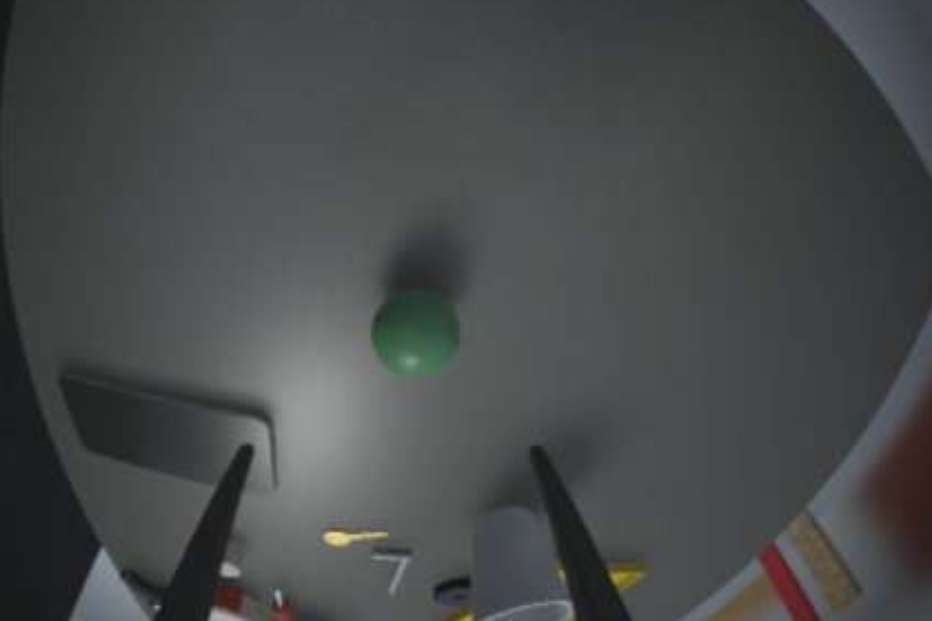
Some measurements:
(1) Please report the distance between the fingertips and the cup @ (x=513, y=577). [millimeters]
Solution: 172 mm.
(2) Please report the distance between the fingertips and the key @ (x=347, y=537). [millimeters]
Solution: 211 mm.
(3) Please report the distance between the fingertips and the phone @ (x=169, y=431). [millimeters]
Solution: 178 mm.
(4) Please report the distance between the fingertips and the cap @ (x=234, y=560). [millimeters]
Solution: 266 mm.
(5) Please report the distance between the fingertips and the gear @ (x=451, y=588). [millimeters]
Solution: 292 mm.
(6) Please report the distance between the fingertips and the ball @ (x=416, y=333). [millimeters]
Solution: 53 mm.
